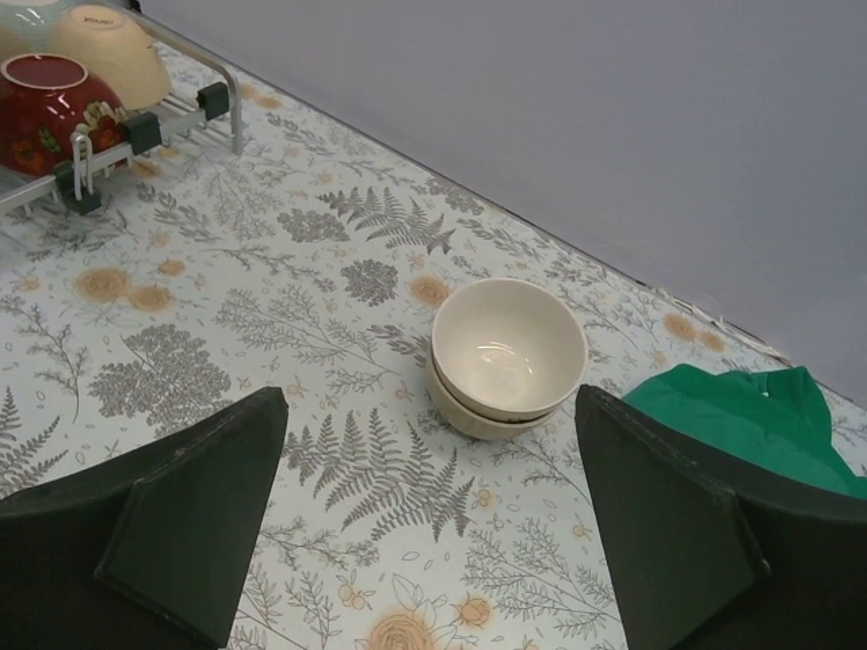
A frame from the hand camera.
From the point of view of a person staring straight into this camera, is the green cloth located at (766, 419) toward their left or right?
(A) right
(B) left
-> (B) left
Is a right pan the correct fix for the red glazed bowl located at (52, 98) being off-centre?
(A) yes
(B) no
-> (B) no
